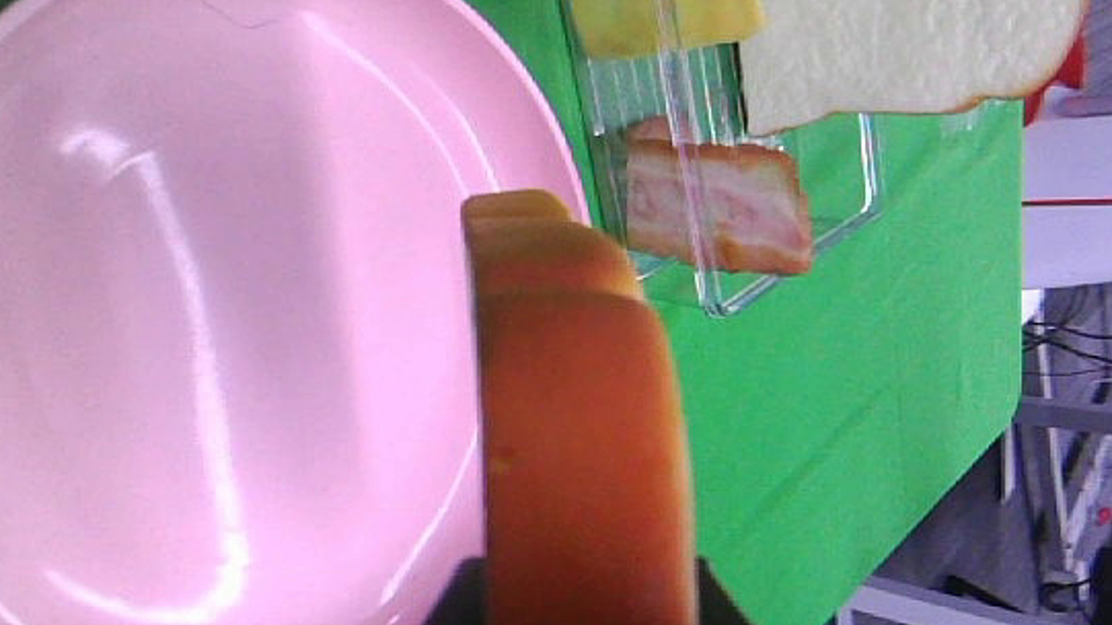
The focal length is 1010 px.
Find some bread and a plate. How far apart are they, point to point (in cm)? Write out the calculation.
Bread: at (588, 486), depth ≈ 8.2 cm
Plate: at (200, 161), depth ≈ 25.6 cm
Offset in the image plane ≈ 11.3 cm
Depth offset = 25.6 - 8.2 = 17.4 cm
Total distance = sqrt(offset in the image plane^2 + depth offset^2) = sqrt(11.3^2 + 17.4^2) = 20.7 cm
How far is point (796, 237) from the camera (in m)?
0.316
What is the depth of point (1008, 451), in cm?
294.5
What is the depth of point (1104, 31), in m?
2.921
